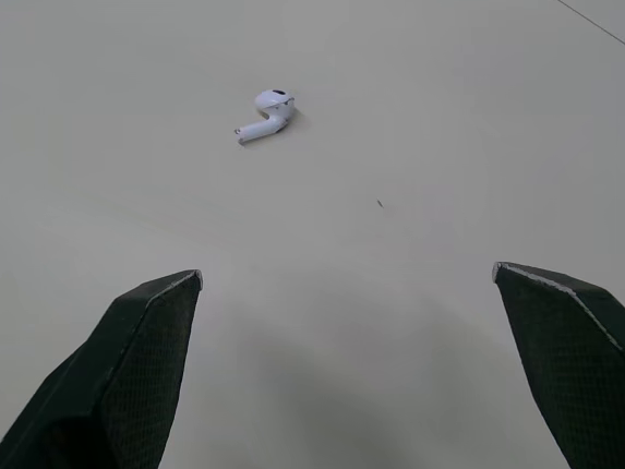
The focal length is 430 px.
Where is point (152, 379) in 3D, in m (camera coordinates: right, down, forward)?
(-0.028, 0.025, 0.072)

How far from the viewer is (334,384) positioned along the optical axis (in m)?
0.127

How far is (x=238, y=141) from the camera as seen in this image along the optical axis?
195 mm

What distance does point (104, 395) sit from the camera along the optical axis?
0.187ft

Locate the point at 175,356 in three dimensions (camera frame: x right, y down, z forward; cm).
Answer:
(-2.8, 2.5, 8.5)

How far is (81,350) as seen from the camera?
0.210 feet

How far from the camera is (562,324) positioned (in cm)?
7.4

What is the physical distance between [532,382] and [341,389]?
5.7cm

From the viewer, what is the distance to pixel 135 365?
66mm

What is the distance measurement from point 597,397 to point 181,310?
3.05 inches

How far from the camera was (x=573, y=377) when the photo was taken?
7.2cm

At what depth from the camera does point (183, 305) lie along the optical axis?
3.58 inches

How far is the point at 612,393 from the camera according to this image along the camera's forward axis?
0.204 ft

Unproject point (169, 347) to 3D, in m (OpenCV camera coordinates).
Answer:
(-0.028, 0.022, 0.081)
